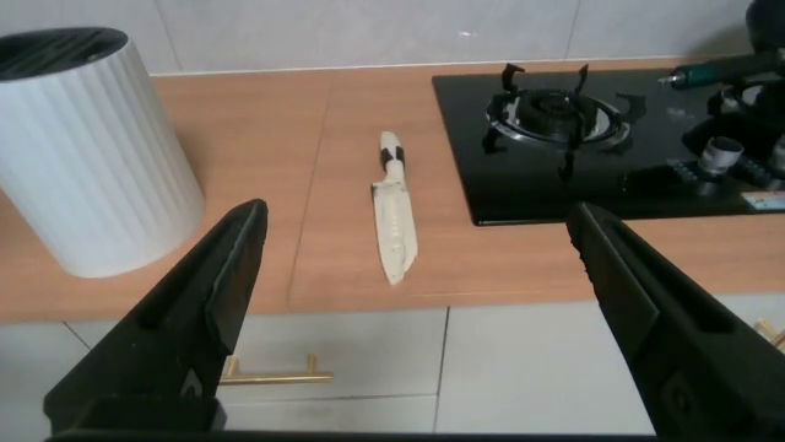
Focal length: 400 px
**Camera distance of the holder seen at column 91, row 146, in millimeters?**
It's 332 millimeters away.

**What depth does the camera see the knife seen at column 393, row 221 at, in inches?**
It's 17.2 inches away.

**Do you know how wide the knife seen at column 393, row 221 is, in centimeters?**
Around 4.1 centimeters across.

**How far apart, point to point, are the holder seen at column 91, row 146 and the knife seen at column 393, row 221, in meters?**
It comes to 0.280 meters.

